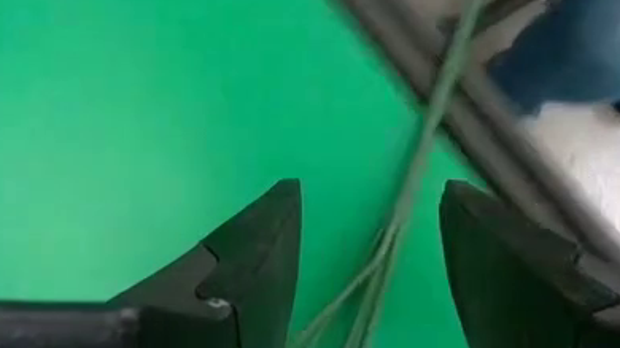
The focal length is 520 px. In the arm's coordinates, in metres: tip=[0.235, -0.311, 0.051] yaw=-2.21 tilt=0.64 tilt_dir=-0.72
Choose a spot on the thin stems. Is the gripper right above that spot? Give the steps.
Thin stems: pixel (401, 212)
Where the gripper would land: (332, 225)
Gap right in the picture ≈ 0.021 m
Gap up in the picture ≈ 0.003 m
Picture right, in the arm's axes = (cos(yaw), sin(yaw)) = (cos(-2.21), sin(-2.21)) = (-0.597, -0.803)
Picture up, in the arm's axes = (-sin(yaw), cos(yaw)) = (0.803, -0.597)
Move = gap right × picture right + gap up × picture up = 0.021 × (-0.597, -0.803) + 0.003 × (0.803, -0.597) = (-0.010, -0.019) m
Goal = tip + move = (0.235, -0.311) + (-0.010, -0.019) = (0.225, -0.330) m
Distance to move = √((-0.010)² + (-0.019)²) = 0.021 m
Lined up (within 0.02 m)? 0.021 ≥ 0.02, so no
